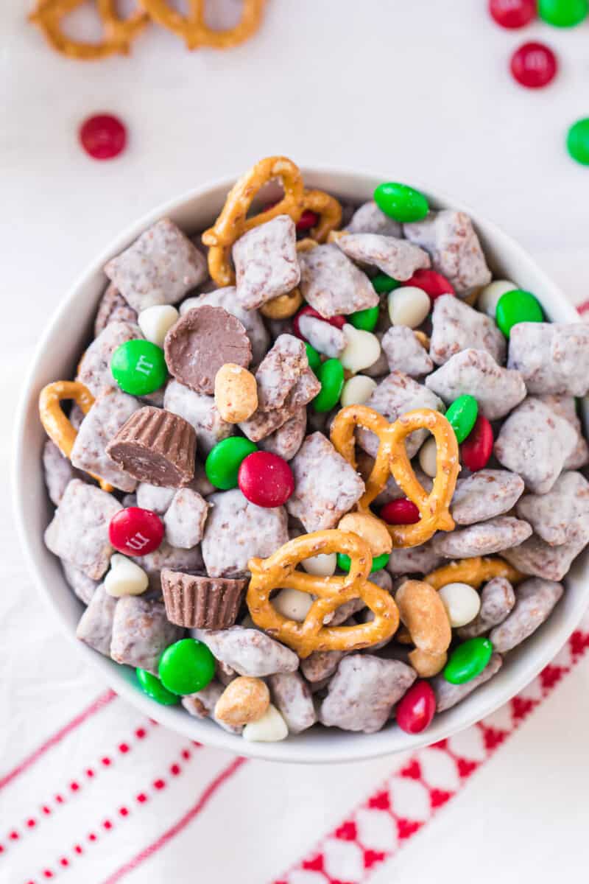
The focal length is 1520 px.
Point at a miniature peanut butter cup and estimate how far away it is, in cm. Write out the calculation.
Location: (155, 447)
Edges: (118, 432), (194, 463)
Size in pixels = sqrt((194 - 118)^2 + (463 - 432)^2) = 82 px
Real size: about 1.9 cm
Depth = focal length * real size / size in pixels = 1520 * 1.9 / 82 = 35.2 cm
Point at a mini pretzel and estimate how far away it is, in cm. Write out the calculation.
Location: (324, 593)
Edges: (252, 575), (398, 618)
Size in pixels = sqrt((398 - 252)^2 + (618 - 575)^2) = 152 px
Real size: about 3.6 cm
Depth = focal length * real size / size in pixels = 1520 * 3.6 / 152 = 36.0 cm
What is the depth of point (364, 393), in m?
0.368
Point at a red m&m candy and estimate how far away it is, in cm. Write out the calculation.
Location: (266, 479)
Edges: (244, 458), (287, 499)
Size in pixels = sqrt((287 - 244)^2 + (499 - 458)^2) = 59 px
Real size: about 1.4 cm
Depth = focal length * real size / size in pixels = 1520 * 1.4 / 59 = 36.1 cm
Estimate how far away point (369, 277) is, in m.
0.384
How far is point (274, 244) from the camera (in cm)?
36.5
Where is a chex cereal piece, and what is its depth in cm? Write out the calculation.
Location: (249, 650)
Edges: (196, 635), (297, 666)
Size in pixels = sqrt((297 - 196)^2 + (666 - 635)^2) = 106 px
Real size: about 2.5 cm
Depth = focal length * real size / size in pixels = 1520 * 2.5 / 106 = 35.8 cm
